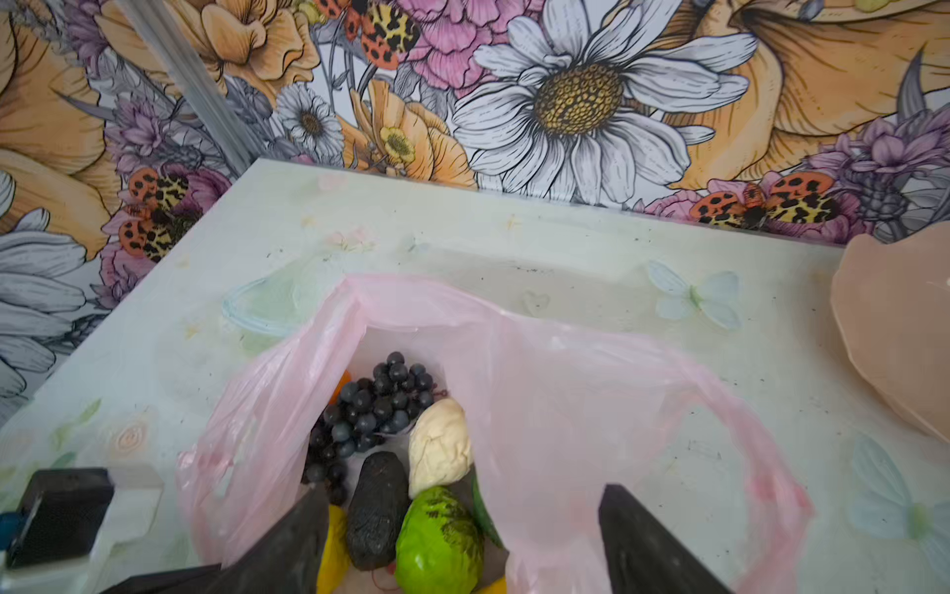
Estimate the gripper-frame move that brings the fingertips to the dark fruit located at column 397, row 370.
Left: 65 millimeters / down: 110 millimeters / forward: 215 millimeters.
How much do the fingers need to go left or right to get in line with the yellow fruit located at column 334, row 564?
Left: 100 millimeters.
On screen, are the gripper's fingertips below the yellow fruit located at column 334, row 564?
No.
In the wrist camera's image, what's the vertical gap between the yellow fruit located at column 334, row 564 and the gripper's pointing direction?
Down: 194 millimeters.
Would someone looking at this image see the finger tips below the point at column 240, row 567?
No.
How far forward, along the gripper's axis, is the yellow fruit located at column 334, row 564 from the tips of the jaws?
91 millimeters.
